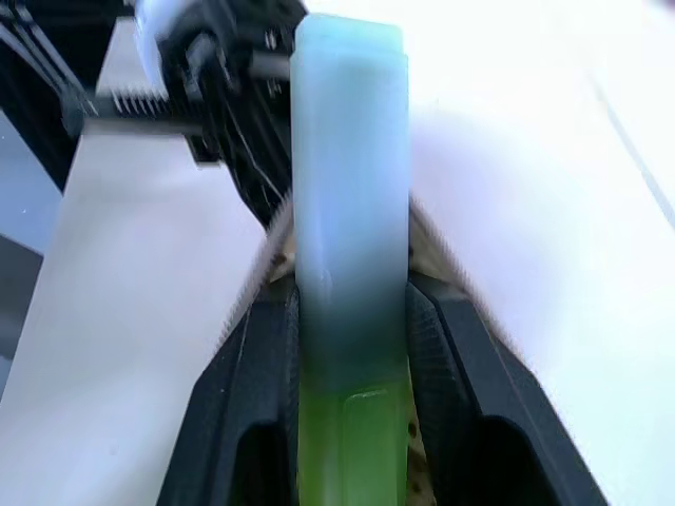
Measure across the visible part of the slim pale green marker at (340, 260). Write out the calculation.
Real span: about 2.3 cm
Opposite edges: (296, 261), (406, 259)
Span in pixels = sqrt((406 - 296)^2 + (261 - 259)^2) = 110 px
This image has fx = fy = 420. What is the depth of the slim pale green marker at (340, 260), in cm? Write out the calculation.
Distance from the camera = focal length * real span / span in pixels = 420 * 2.3 / 110 = 8.8 cm
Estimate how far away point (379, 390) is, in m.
0.090
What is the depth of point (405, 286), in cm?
8.8
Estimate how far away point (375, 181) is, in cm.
8.6
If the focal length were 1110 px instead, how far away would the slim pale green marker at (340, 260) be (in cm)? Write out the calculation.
Distance from the camera = focal length * real span / span in pixels = 1110 * 2.3 / 110 = 23.2 cm
